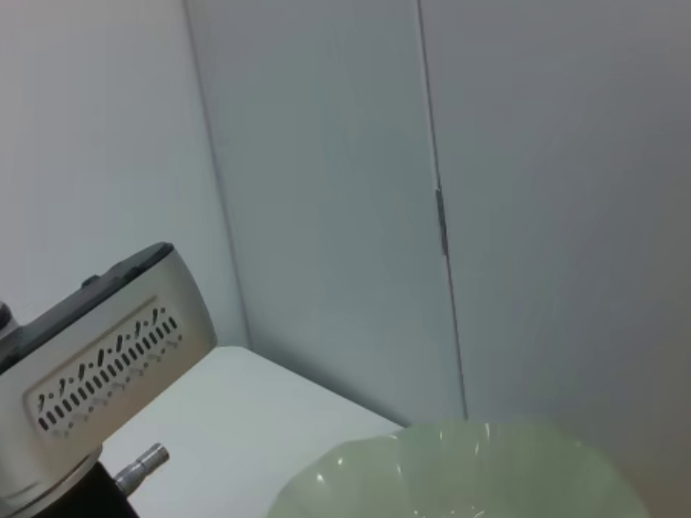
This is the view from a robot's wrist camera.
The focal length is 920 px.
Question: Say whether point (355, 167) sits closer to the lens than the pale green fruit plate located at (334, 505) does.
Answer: no

